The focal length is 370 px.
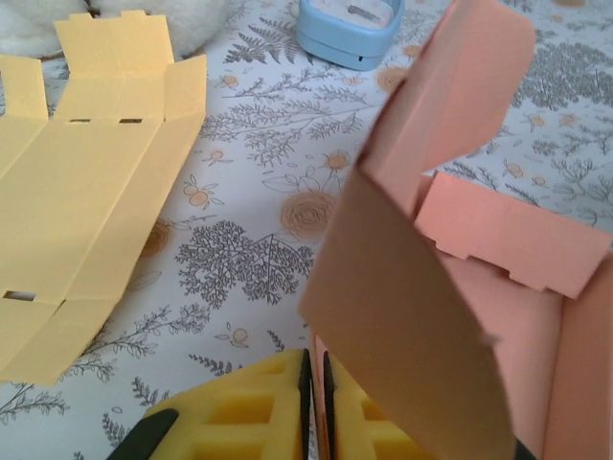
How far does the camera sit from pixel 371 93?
329mm

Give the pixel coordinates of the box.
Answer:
(450, 317)

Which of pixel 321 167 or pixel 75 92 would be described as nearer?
pixel 321 167

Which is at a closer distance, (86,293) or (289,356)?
(289,356)

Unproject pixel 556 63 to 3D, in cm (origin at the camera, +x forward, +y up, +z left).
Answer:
(36.4, 16.5, -24.4)

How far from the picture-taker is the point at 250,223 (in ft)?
0.81

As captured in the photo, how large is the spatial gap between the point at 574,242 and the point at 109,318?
0.26 m

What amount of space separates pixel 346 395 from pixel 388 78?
0.33m

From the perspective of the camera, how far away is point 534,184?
0.897 feet

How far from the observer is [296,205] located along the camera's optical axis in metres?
0.26

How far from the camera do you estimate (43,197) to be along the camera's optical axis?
0.24 meters

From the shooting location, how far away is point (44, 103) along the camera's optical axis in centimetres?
29.1

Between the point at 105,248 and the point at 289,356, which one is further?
the point at 105,248

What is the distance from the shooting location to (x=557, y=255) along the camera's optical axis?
0.20 meters

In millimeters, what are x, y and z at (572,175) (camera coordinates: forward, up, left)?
(280, 41, -199)

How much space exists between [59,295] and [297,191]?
0.506ft

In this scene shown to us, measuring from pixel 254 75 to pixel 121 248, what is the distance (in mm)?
208

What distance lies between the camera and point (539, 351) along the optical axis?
19.6 cm
